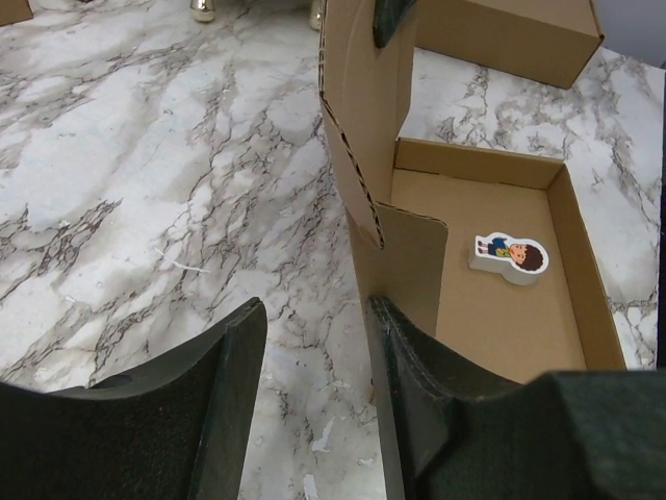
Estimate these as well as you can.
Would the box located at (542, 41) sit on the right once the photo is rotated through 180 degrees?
no

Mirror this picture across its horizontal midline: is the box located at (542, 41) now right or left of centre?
right

